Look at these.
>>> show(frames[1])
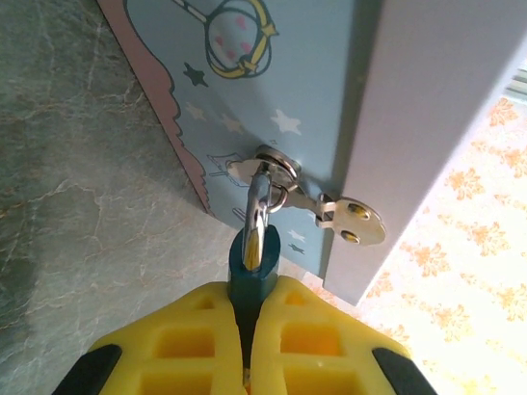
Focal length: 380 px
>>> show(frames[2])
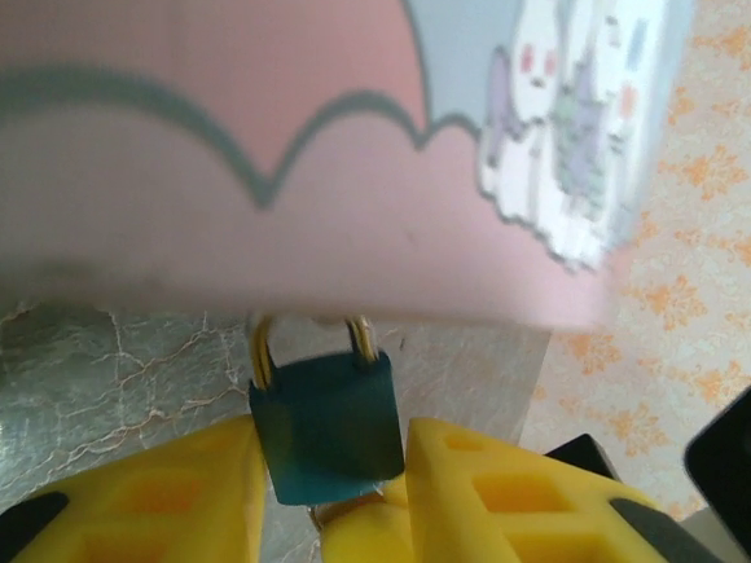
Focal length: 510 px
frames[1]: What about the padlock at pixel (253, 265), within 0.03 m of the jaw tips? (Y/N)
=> Y
